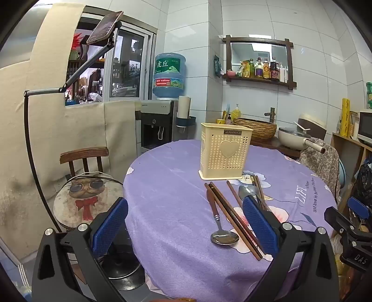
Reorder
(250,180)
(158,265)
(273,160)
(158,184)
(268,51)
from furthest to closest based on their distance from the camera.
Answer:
(268,51)
(273,160)
(250,180)
(158,184)
(158,265)

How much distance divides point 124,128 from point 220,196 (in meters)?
0.985

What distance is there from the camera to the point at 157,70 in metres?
0.976

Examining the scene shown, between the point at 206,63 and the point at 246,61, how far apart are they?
0.461 meters

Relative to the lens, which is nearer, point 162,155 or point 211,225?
point 211,225

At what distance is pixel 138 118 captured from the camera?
1151 mm

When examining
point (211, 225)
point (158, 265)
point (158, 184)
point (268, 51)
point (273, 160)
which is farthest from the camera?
point (268, 51)

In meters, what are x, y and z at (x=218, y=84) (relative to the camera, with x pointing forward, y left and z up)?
(1.248, -0.317, 0.705)

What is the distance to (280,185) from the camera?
1.193ft

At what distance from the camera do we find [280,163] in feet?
1.741

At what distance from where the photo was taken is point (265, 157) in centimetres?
60.2

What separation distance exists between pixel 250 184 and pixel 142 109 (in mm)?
1023

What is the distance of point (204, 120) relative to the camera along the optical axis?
3.845 ft

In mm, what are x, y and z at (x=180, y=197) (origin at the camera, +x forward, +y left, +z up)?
(320, 12, -94)

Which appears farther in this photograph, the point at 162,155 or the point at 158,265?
the point at 162,155

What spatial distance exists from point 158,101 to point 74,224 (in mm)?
955

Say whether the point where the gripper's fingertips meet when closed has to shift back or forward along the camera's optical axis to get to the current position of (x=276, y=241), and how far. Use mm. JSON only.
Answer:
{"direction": "back", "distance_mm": 75}

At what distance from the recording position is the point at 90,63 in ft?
1.047

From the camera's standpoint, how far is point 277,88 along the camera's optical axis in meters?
1.072

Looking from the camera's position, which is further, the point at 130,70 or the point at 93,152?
the point at 130,70

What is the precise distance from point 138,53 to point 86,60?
19.77 inches

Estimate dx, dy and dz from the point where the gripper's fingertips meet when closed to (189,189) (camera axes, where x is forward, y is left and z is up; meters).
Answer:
(0.221, -0.010, -0.050)

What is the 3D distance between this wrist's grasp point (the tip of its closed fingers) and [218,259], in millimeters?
133

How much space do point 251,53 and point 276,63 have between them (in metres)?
0.306

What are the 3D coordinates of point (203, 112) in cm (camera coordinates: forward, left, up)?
(115.6, -14.7, 37.1)

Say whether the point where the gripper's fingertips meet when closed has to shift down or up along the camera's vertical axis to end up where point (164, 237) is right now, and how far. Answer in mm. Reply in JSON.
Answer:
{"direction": "down", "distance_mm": 99}

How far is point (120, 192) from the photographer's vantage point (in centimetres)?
48.7
